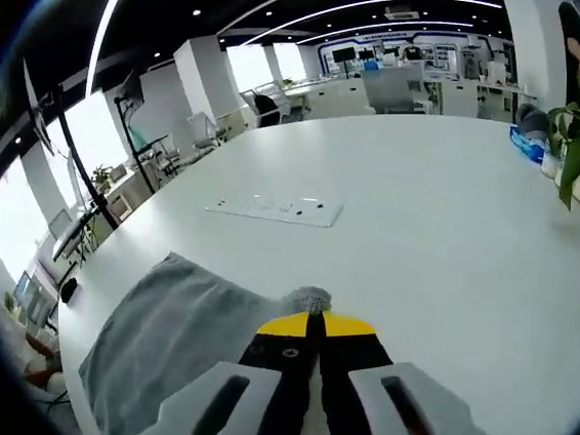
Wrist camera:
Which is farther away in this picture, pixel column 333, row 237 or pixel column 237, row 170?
Pixel column 237, row 170.

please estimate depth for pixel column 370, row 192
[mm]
Around 324 mm.

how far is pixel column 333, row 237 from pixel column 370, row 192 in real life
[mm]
Around 109 mm.

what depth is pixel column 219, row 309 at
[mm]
Around 228 mm.

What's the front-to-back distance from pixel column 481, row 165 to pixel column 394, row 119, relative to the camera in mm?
Around 321 mm.

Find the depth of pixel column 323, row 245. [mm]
Around 266 mm.

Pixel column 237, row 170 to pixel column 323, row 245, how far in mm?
Around 410 mm.

